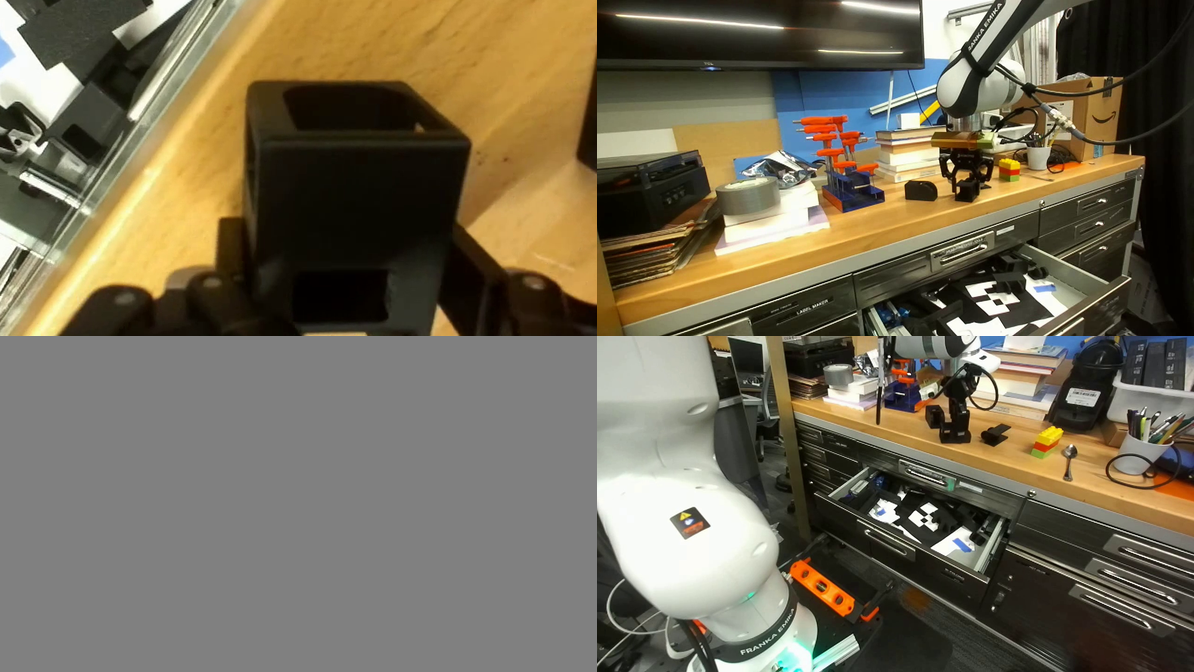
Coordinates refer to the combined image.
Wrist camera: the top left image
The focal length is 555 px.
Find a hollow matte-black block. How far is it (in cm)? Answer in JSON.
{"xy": [359, 201], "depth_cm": 12.0}
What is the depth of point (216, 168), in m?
0.163
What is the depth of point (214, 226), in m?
0.171
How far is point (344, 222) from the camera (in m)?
0.122
